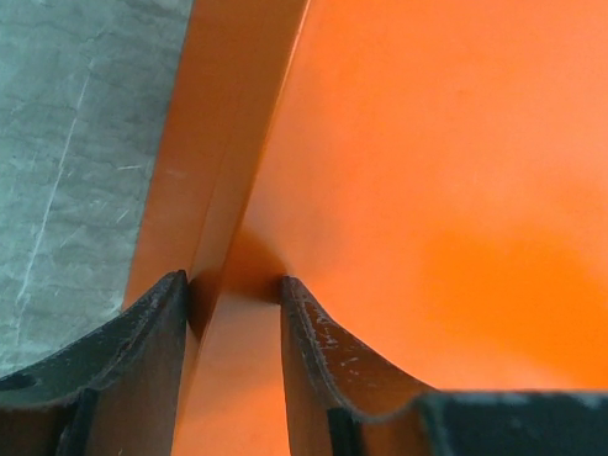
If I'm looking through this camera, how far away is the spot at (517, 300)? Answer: About 215 millimeters
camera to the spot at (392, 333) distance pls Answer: About 184 millimeters
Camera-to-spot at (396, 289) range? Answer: About 175 millimeters
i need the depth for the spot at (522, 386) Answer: About 249 millimeters
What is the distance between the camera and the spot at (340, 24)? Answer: About 124 millimeters
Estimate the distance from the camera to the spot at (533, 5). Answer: About 153 millimeters
